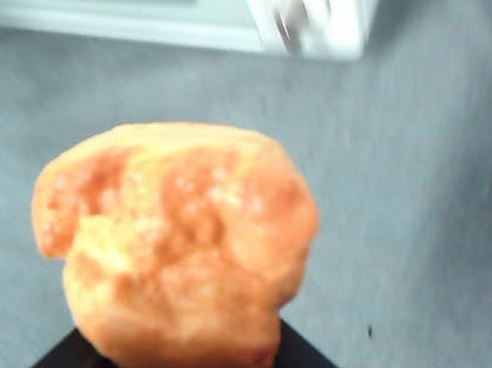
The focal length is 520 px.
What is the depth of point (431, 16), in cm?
34.6
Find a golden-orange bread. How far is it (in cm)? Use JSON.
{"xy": [176, 246], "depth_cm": 7.9}
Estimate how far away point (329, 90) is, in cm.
35.7
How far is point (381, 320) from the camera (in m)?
0.300
